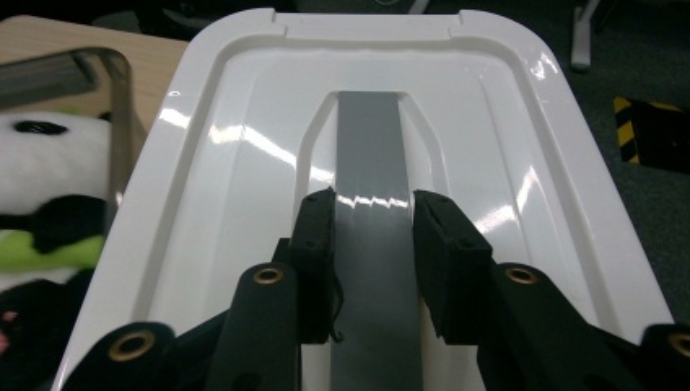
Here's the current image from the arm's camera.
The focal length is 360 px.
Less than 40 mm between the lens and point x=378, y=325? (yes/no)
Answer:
No.
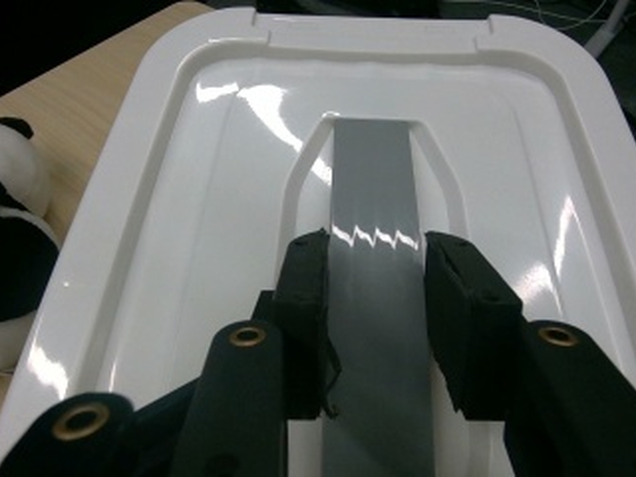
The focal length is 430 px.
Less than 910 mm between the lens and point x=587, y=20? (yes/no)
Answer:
No.
